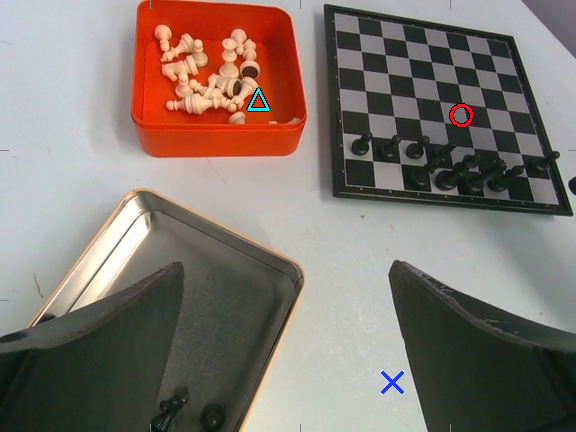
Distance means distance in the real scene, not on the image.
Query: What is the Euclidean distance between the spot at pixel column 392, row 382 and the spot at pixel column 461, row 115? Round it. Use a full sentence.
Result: distance from the spot at pixel column 392, row 382 to the spot at pixel column 461, row 115 is roughly 35 centimetres
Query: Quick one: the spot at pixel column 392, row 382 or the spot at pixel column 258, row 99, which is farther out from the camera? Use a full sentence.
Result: Of the pair the spot at pixel column 258, row 99 and the spot at pixel column 392, row 382, the one farther out is the spot at pixel column 258, row 99.
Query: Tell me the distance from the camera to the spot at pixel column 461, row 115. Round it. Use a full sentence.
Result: By my estimate, the spot at pixel column 461, row 115 is 47 centimetres from the camera.
